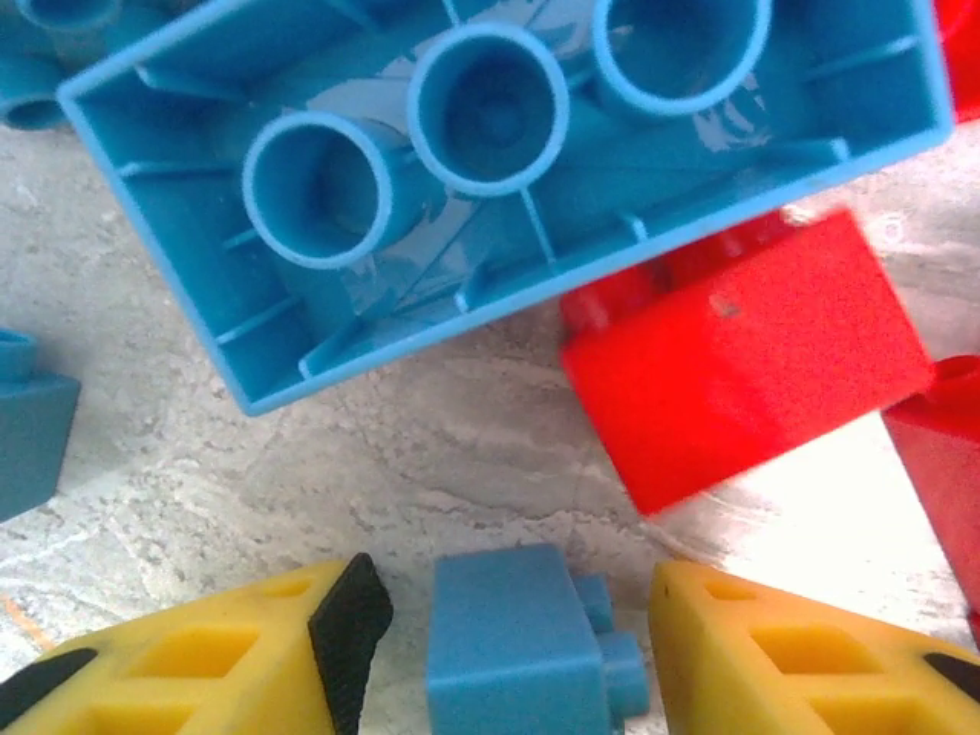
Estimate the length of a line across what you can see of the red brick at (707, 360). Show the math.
Physical size ~ 3.2 cm
Opposite edges: (588, 415), (889, 278)
Size in the image = sqrt((889 - 588)**2 + (415 - 278)**2) = 331 px
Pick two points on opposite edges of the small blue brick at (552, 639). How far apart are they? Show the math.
Physical size ~ 2.6 cm
Opposite edges: (429, 639), (636, 639)
Size in the image = 636 - 429 = 207 px
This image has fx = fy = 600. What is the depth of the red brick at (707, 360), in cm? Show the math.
Depth = focal length * physical size / size in the image = 600 * 3.2 / 331 = 5.8 cm
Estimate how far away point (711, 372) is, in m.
0.06
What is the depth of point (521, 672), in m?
0.06
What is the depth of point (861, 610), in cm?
9.7
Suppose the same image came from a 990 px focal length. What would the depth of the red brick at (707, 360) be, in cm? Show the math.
Depth = focal length * physical size / size in the image = 990 * 3.2 / 331 = 9.6 cm
